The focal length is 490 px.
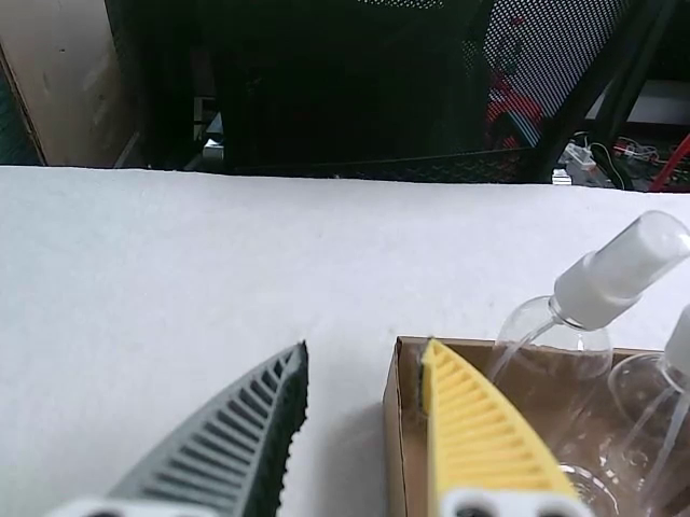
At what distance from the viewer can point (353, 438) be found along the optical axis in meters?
0.246
